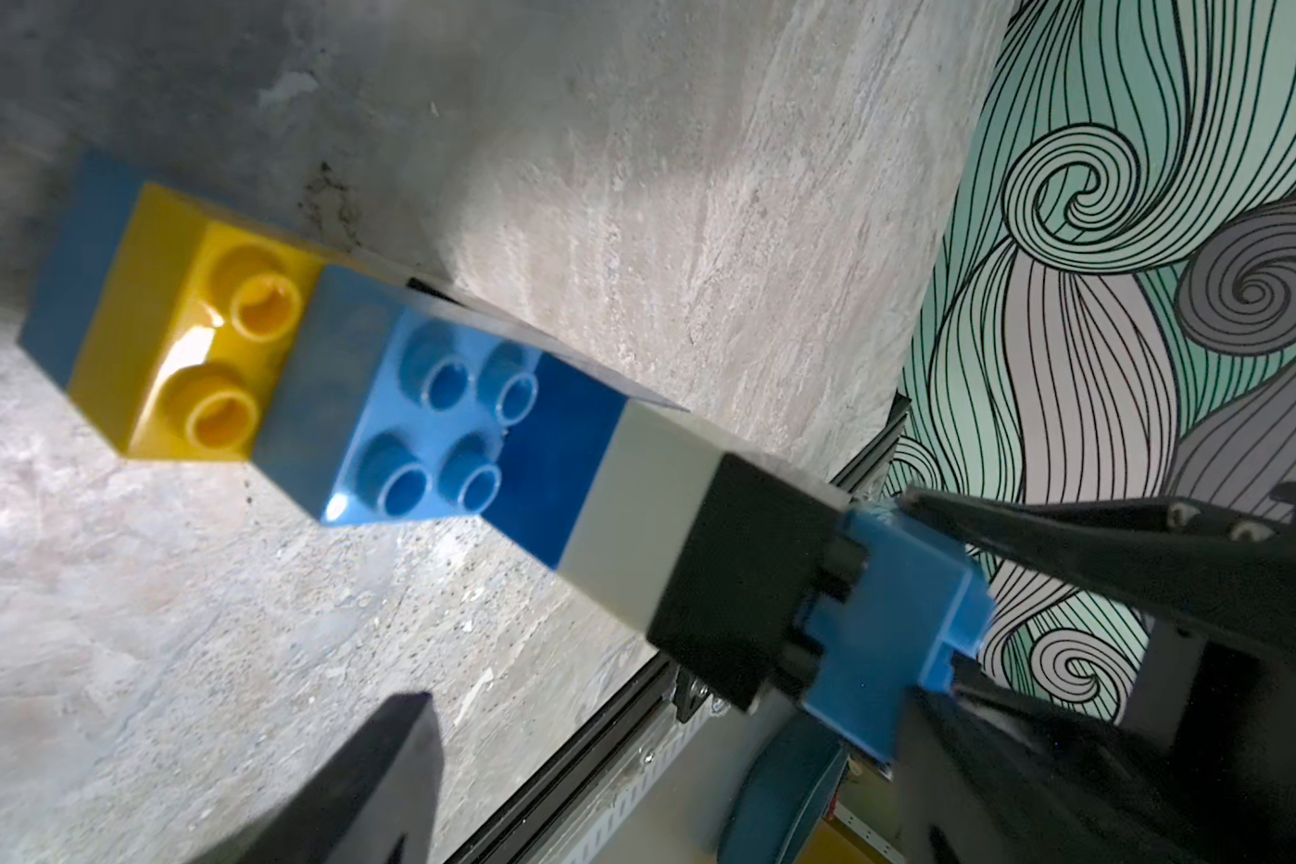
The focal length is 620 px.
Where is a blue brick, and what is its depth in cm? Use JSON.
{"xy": [913, 617], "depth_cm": 9.6}
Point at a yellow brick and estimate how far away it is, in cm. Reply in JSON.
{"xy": [209, 284], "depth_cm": 8.3}
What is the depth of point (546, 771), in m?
0.307
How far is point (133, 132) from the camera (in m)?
0.105
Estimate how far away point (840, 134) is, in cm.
31.8
